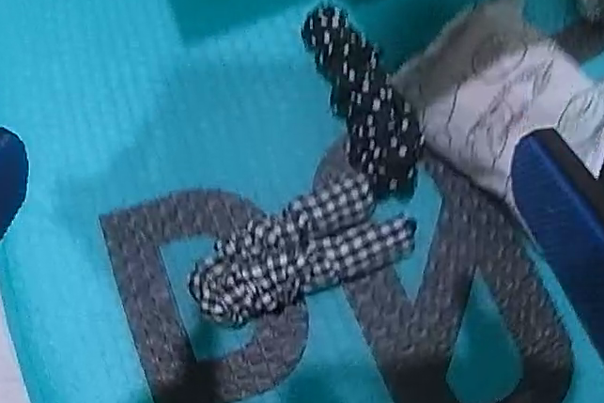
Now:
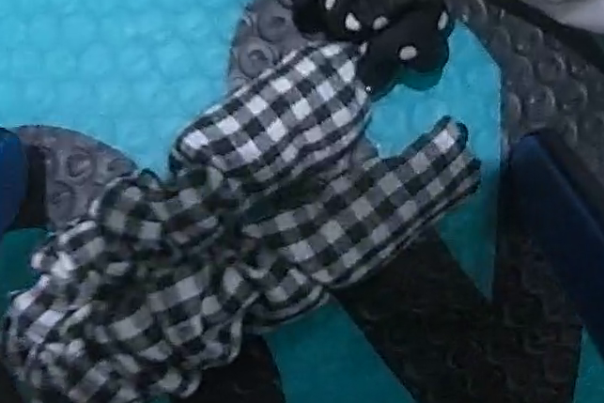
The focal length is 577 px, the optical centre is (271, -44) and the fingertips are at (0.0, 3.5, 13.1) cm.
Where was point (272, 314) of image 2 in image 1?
[313, 278]
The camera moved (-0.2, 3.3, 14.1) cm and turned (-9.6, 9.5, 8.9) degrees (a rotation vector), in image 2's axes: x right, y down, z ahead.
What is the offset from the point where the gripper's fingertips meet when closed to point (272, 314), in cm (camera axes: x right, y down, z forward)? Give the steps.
In image 1: (313, 278)
Lens distortion: too large to triangulate
Depth ≈ 8.6 cm
Right of the camera ≈ 0.0 cm
Down from the camera ≈ 6.2 cm
From the fingertips = (right, down, depth) − fingertips = (0.0, 6.2, 8.6) − (0.0, 3.5, 13.1) = (0.0, 2.7, -4.5) cm
Between the fingers? no
